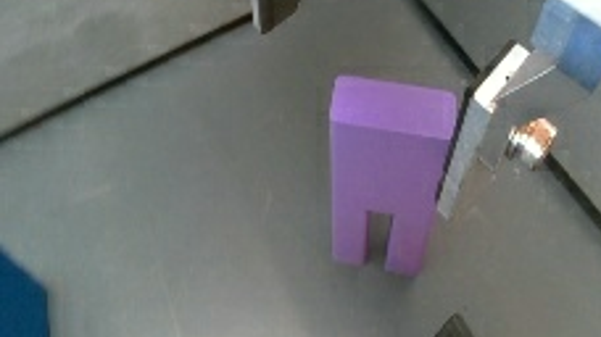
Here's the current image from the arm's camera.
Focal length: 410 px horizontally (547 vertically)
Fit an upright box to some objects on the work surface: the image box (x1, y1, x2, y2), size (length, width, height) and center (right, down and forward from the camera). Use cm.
- purple block: [329, 76, 456, 276], [5.1, 2.2, 10.0], [4.3, 1.1, 21.4] cm

